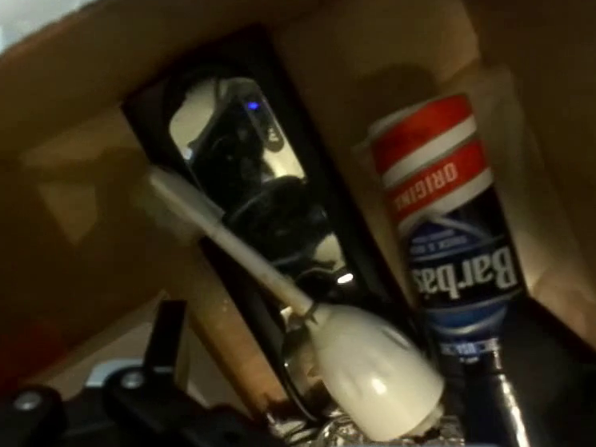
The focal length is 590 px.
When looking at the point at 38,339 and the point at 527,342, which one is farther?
the point at 38,339

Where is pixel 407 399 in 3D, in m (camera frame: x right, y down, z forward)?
(0.035, 0.058, 0.194)

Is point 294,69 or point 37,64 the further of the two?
point 294,69

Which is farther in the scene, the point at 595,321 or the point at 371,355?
the point at 595,321

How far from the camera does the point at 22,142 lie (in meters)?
0.200

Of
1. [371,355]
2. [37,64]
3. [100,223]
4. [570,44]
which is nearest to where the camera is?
[37,64]

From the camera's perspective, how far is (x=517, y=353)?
0.520 ft

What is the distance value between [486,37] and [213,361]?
154mm

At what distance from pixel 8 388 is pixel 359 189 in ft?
0.530

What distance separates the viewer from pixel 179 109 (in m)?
0.201

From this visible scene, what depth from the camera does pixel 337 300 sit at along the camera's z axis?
209 millimetres

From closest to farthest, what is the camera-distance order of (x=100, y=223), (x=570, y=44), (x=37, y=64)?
(x=37, y=64) → (x=570, y=44) → (x=100, y=223)

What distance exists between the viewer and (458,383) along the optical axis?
0.648 feet

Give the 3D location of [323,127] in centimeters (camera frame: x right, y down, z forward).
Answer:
(0.9, -3.7, 22.8)

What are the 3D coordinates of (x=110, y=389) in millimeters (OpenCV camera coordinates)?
(-35, 31, 106)

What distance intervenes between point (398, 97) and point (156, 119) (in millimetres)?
92

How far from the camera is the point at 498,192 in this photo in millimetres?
217

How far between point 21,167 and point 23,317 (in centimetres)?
6.0

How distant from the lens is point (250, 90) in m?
0.202

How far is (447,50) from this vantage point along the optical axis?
0.755 feet

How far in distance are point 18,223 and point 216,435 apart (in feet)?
0.552

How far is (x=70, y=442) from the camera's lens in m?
0.104

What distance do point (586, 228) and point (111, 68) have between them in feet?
0.535
